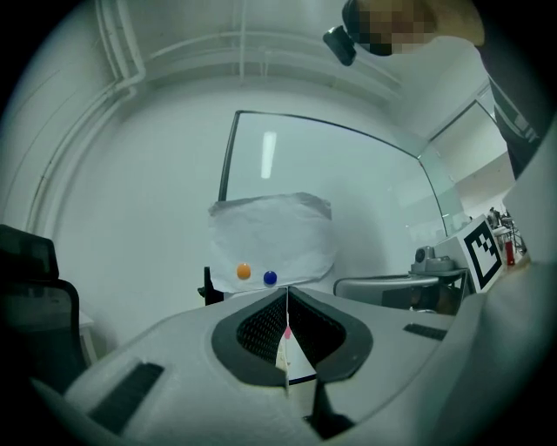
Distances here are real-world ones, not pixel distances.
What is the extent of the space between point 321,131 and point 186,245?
1.957 ft

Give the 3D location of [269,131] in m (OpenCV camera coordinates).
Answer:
(-0.045, -0.324, 0.402)

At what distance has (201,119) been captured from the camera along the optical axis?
1.252ft

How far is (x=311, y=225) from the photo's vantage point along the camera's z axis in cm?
30.9

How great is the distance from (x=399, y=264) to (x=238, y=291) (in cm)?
50.2

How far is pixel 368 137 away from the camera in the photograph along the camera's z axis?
0.528 metres

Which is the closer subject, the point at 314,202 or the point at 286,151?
the point at 314,202

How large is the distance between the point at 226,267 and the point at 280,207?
0.597 ft

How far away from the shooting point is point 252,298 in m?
0.087

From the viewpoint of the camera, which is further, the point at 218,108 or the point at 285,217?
the point at 218,108

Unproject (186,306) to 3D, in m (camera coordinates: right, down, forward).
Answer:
(-0.224, 0.194, 0.238)

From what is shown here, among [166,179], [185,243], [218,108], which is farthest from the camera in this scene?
[218,108]

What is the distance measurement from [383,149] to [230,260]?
829 millimetres

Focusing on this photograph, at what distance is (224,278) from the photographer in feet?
0.838

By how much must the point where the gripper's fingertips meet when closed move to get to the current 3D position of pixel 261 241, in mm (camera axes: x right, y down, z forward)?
(-54, -13, 180)

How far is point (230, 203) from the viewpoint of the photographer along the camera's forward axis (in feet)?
0.943

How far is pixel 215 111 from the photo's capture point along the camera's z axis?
40.5 cm

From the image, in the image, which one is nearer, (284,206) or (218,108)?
(284,206)

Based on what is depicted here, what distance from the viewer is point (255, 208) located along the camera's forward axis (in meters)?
0.299

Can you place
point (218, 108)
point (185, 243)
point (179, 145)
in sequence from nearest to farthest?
point (185, 243)
point (179, 145)
point (218, 108)

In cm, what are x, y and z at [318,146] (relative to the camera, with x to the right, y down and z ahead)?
(13.0, -27.3, 41.8)

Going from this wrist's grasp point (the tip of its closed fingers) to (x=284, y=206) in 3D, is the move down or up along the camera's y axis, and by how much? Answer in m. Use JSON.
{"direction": "up", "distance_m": 0.093}

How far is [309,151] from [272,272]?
386 millimetres

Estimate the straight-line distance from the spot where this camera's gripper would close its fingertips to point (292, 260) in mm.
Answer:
183

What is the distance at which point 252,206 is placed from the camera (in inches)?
11.77

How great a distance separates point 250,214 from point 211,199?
0.114 m

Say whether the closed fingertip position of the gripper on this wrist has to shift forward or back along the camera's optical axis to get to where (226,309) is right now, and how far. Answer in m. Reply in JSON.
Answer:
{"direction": "back", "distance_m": 0.039}
